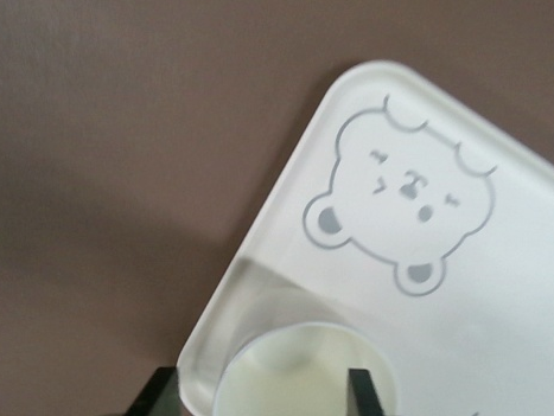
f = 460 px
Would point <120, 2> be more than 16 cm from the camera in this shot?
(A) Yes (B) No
(A) Yes
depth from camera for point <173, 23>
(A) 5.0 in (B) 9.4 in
(B) 9.4 in
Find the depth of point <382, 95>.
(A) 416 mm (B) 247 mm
(B) 247 mm
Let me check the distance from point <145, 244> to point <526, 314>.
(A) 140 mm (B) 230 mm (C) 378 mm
(B) 230 mm
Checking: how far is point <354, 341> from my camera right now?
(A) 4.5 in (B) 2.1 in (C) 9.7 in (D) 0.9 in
(C) 9.7 in
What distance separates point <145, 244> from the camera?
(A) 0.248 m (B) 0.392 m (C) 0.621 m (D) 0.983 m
(A) 0.248 m
